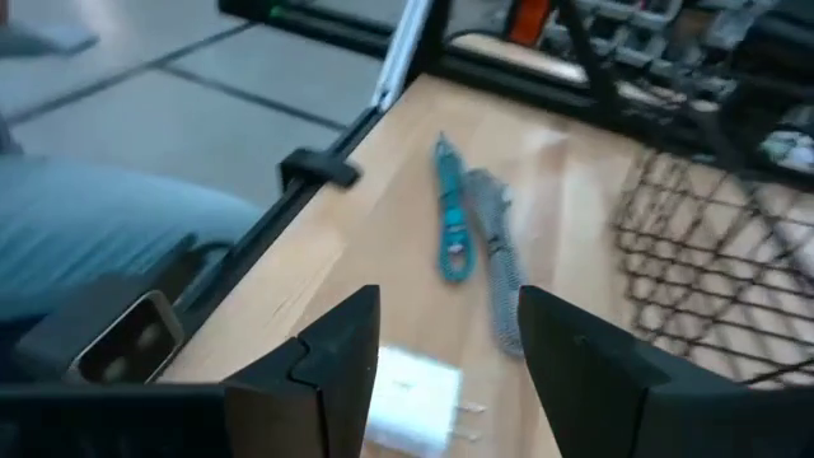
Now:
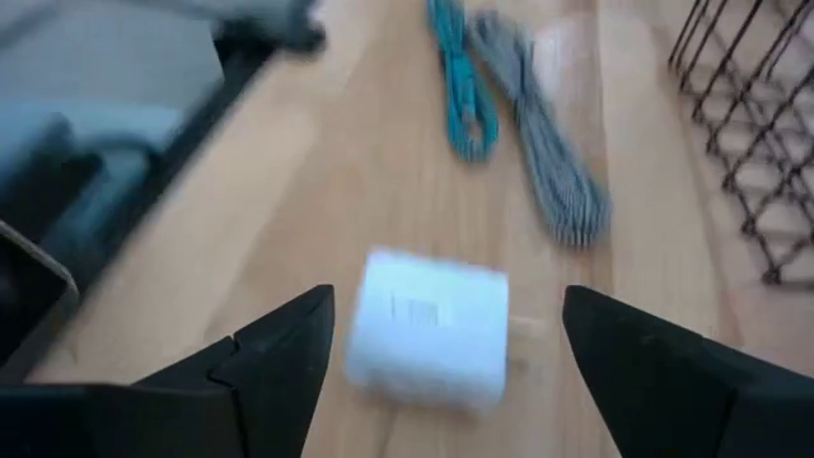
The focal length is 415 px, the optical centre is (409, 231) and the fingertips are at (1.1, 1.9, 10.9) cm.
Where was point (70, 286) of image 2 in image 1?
[177, 341]
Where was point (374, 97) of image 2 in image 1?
[389, 226]
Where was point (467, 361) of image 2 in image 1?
[426, 422]
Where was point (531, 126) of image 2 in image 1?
[498, 263]
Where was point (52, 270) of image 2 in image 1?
[173, 328]
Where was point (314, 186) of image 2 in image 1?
[339, 288]
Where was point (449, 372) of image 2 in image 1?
[415, 430]
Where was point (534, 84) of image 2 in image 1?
[507, 230]
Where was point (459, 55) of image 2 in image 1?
[455, 203]
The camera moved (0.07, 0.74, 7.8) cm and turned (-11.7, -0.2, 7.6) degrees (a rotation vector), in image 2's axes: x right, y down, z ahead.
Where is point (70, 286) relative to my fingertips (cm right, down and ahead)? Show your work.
In image 1: (177, 341)
Lens distortion: small
Without the rotation = (177, 341) rotated by (11.7, 0.2, -7.6) degrees = (198, 282)
Disparity in x = 198 - 70 = 128 px
Pixels from centre = 198 - 409 = -211 px
Depth = (focal length * move right - pixels from centre * move ahead) / disparity = (415 * 0.07 - (-211) * 7.8) / 128 = (29.05 - (-1645.8)) / 128 = 1674.85 / 128 = 13.1 cm
Right of the camera: about -10.9 cm
Down from the camera: about 1.8 cm
From the fingertips = (right, down, depth) - fingertips = (-10.9, 1.8, 13.1) - (1.1, 1.9, 10.9) = (-12.0, -0.1, 2.2) cm
Between the fingers? no
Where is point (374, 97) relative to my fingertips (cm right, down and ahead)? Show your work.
In image 1: (389, 226)
Lens distortion: small
Without the rotation = (389, 226) rotated by (11.7, 0.2, -7.6) degrees = (384, 143)
Disparity in y = 143 - 97 = 46 px
Pixels from centre = 143 - 231 = -88 px
Depth = (focal length * move down - pixels from centre * move ahead) / disparity = (415 * 0.74 - (-88) * 7.8) / 46 = (307.1 - (-686.4)) / 46 = 993.5 / 46 = 21.6 cm
Right of the camera = (x - centre x) * depth / focal length = (374 - 409) * 21.6 / 415 = -1.8 cm
Down from the camera = (y - centre y) * depth / focal length = (97 - 231) * 21.6 / 415 = -7.0 cm
From the fingertips = (right, down, depth) - fingertips = (-1.8, -7.0, 21.6) - (1.1, 1.9, 10.9) = (-2.9, -8.9, 10.7) cm
Between the fingers? no
